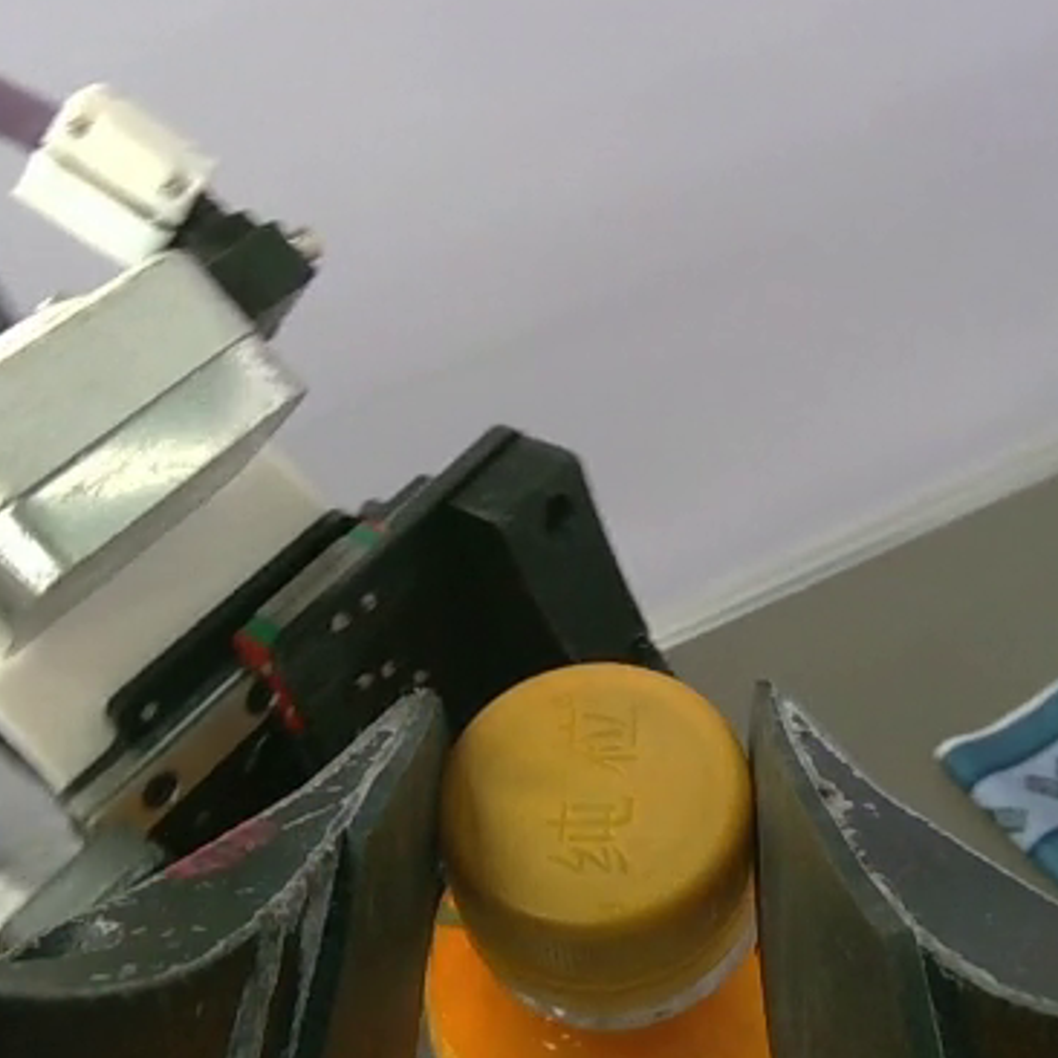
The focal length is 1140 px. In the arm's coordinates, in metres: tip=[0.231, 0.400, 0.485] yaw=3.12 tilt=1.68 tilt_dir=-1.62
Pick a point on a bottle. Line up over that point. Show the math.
Bottle: at (599, 1033)
Spot straight below the gripper: (598, 718)
Offset right in the picture ≈ -0.007 m
Offset up in the picture ≈ -0.029 m
Picture right, in the arm's axes = (cos(yaw), sin(yaw)) = (cos(3.12), sin(3.12)) = (-1.000, 0.022)
Picture up, in the arm's axes = (-sin(yaw), cos(yaw)) = (-0.022, -1.000)
Move = offset right × picture right + offset up × picture up = -0.007 × (-1.000, 0.022) + (-0.029) × (-0.022, -1.000) = (0.008, 0.029) m
New position = tip + move = (0.231, 0.400) + (0.008, 0.029) = (0.239, 0.429) m
Length of the move = √(0.008² + 0.029²) = 0.030 m
Lined up before the move (within 0.02 m)? 0.030 ≥ 0.02, so no
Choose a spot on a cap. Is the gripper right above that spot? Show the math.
Cap: at (599, 802)
Spot straight below the gripper: (598, 718)
Offset right in the picture ≈ 0.001 m
Offset up in the picture ≈ -0.015 m
Picture right, in the arm's axes = (cos(yaw), sin(yaw)) = (cos(3.12), sin(3.12)) = (-1.000, 0.022)
Picture up, in the arm's axes = (-sin(yaw), cos(yaw)) = (-0.022, -1.000)
Move = offset right × picture right + offset up × picture up = 0.001 × (-1.000, 0.022) + (-0.015) × (-0.022, -1.000) = (-0.001, 0.015) m
New position = tip + move = (0.231, 0.400) + (-0.001, 0.015) = (0.230, 0.415) m
Length of the move = √((-0.001)² + 0.015²) = 0.015 m
Lined up (within 0.02 m)? 0.015 < 0.02, so yes
